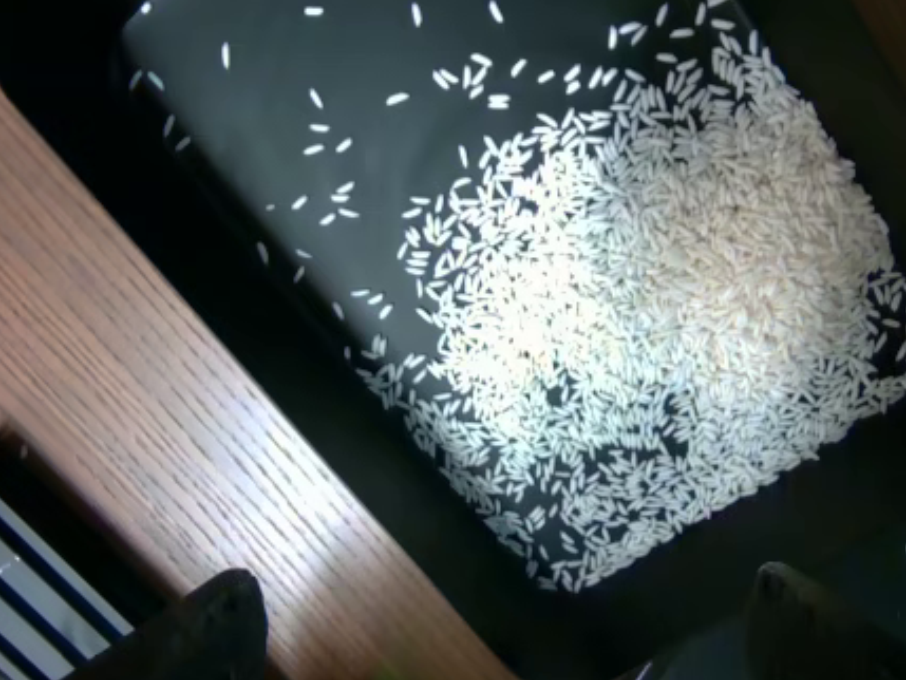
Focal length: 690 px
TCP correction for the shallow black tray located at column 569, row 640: right: 24 millimetres, down: 125 millimetres
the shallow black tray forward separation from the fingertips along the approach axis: 105 millimetres
